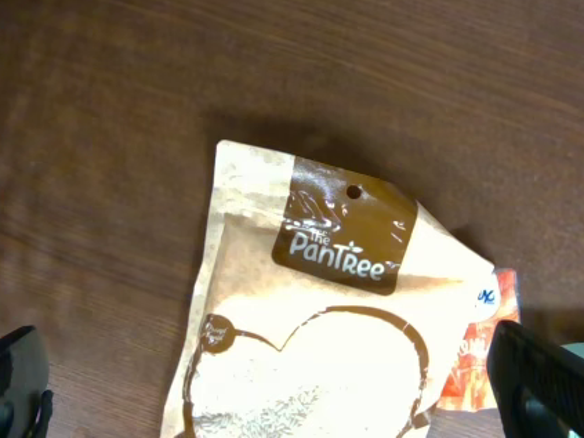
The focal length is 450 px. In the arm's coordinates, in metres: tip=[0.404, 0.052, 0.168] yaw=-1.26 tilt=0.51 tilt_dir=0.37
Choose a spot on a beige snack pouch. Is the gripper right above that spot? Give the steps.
Beige snack pouch: at (338, 283)
Going straight down, the gripper lands at: (278, 265)
Gap right in the picture ≈ 0.034 m
Gap up in the picture ≈ -0.010 m
Picture right, in the arm's axes = (cos(yaw), sin(yaw)) = (cos(-1.26), sin(-1.26)) = (0.306, -0.952)
Picture up, in the arm's axes = (-sin(yaw), cos(yaw)) = (0.952, 0.306)
Move = gap right * picture right + gap up * picture up = 0.034 * (0.306, -0.952) + (-0.010) * (0.952, 0.306) = (0.001, -0.035) m
Goal = tip + move = (0.404, 0.052) + (0.001, -0.035) = (0.405, 0.017) m
Length of the move = sqrt(0.001^2 + (-0.035)^2) = 0.035 m
Lined up (within 0.02 m)? 0.035 >= 0.02, so no
